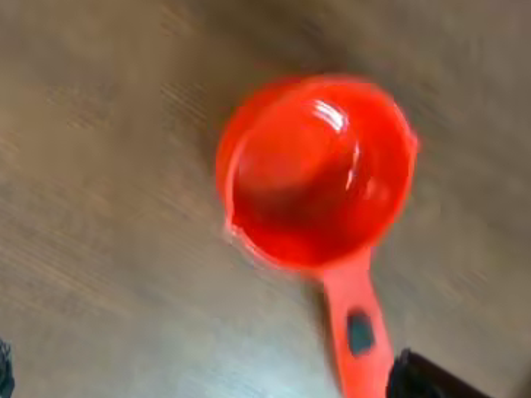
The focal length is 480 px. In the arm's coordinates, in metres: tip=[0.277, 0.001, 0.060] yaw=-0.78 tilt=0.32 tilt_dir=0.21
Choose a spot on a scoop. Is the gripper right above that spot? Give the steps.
Scoop: at (318, 142)
Where the gripper would land: (168, 264)
Offset right in the image ≈ 0.050 m
Offset up in the image ≈ 0.043 m
Image right, in the arm's axes = (cos(yaw), sin(yaw)) = (cos(-0.78), sin(-0.78)) = (0.711, -0.703)
Image up, in the arm's axes = (-sin(yaw), cos(yaw)) = (0.703, 0.711)
Move = offset right × image right + offset up × image up = 0.050 × (0.711, -0.703) + 0.043 × (0.703, 0.711) = (0.066, -0.005) m
Target = tip + move = (0.277, 0.001) + (0.066, -0.005) = (0.343, -0.004) m
Distance to move = √(0.066² + (-0.005)²) = 0.066 m
Lined up (within 0.02 m)? 0.066 ≥ 0.02, so no
